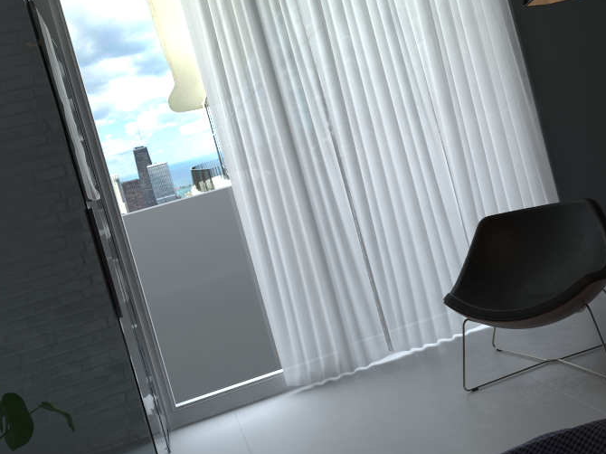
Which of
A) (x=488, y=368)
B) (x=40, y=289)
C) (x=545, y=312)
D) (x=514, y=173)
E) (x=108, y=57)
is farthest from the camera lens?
(x=514, y=173)

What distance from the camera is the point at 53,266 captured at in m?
3.06

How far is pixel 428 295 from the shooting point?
15.0ft

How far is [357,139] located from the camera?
443cm

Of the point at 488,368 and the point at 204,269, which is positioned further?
the point at 204,269

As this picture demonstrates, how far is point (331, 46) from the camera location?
4.31 meters

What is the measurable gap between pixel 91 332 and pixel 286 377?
155 cm

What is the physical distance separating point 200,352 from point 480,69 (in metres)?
2.25

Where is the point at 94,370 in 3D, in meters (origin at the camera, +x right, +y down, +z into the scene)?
(-0.79, 0.54, 3.11)

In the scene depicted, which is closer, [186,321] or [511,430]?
[511,430]

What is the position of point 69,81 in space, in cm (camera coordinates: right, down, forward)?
(-121, -75, 416)

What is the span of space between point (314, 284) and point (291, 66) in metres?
1.20

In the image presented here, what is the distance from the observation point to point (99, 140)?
4234mm

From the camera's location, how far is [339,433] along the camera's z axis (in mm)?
3638

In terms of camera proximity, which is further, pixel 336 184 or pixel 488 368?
pixel 336 184

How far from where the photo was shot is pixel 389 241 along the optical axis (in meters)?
4.52

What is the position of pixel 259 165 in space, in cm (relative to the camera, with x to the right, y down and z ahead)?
(-24, -34, 436)

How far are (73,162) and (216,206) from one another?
142 centimetres

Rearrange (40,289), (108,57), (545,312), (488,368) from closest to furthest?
(40,289), (545,312), (488,368), (108,57)

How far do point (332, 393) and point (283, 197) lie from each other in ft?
3.53

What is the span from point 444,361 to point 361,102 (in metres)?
1.47

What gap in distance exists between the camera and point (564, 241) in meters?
3.90

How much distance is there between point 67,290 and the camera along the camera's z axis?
3075mm
